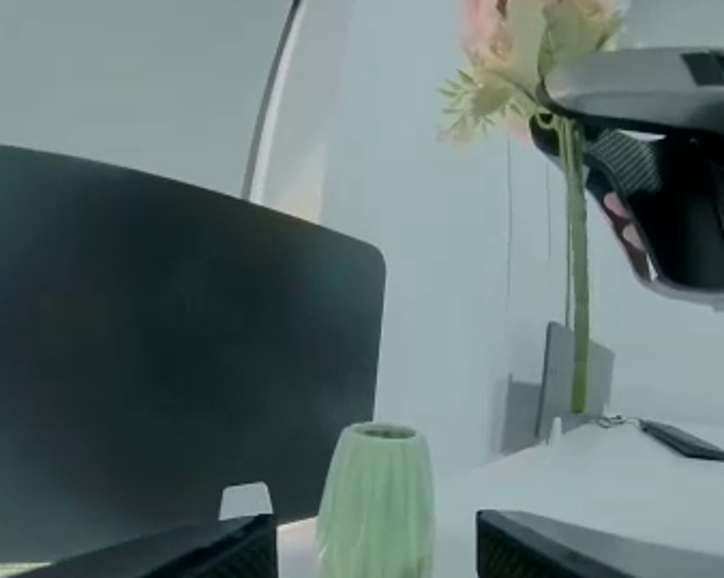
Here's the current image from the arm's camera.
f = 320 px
Which is nearest the camera out of the spot at pixel x=585, y=420 and the spot at pixel x=176, y=159?
Answer:
the spot at pixel x=176, y=159
I'd like the distance from the camera to the spot at pixel x=628, y=155. In centimetres, please.
Answer:
12.7 cm
How far is the spot at pixel x=200, y=140 from where the picture was taken, in centimetres?
Answer:
45.6 cm
Tell me the distance from the viewpoint to the spot at pixel x=472, y=180. In centimetres, please.
Answer:
57.6 cm
Work out how far the spot at pixel x=176, y=159 is from the spot at pixel x=288, y=257. In centimetres, please.
Answer:
33.8 cm
